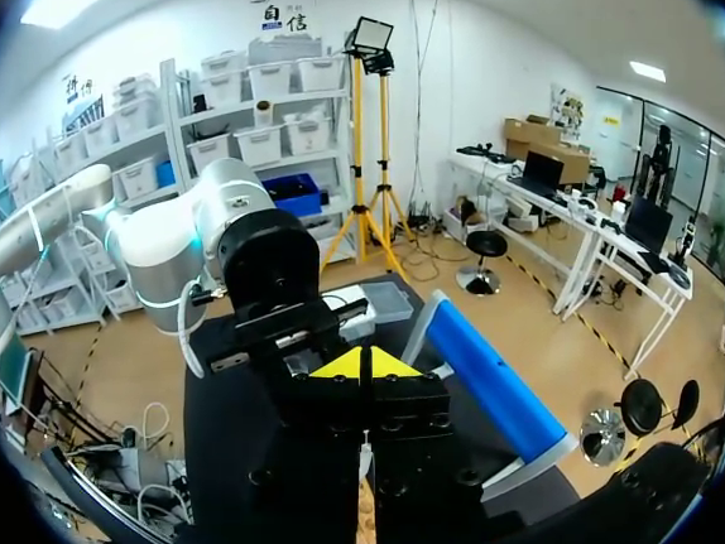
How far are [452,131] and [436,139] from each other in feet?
0.76

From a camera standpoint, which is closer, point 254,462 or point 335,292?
point 254,462

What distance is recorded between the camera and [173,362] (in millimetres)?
1401

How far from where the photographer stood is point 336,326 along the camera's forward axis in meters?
0.19

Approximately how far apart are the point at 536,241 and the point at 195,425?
308.6 centimetres

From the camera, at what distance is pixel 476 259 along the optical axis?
225.0 cm

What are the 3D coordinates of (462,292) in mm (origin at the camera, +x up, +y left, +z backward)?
(-161, -762, -1930)

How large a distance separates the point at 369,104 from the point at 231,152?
1222mm

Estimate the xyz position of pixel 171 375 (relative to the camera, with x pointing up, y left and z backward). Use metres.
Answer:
(-0.700, 1.246, -1.316)

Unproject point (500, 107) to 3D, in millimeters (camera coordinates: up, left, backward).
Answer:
(1923, -1645, -2410)

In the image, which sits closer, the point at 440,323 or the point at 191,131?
the point at 440,323

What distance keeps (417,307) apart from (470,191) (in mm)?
2627

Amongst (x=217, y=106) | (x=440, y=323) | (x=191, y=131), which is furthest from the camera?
(x=191, y=131)

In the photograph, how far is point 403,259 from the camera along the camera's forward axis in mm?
2340

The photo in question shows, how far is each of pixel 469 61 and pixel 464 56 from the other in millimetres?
84

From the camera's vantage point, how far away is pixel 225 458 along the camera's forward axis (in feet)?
1.29

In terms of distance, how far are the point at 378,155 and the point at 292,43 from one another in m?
1.29

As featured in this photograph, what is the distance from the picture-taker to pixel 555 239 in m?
2.46

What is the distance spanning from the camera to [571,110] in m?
2.71

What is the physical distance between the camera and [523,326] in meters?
1.58

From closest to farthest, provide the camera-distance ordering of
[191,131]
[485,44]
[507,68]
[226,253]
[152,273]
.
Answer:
[226,253] < [152,273] < [191,131] < [485,44] < [507,68]

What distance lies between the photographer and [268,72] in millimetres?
1229

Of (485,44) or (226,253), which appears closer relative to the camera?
(226,253)
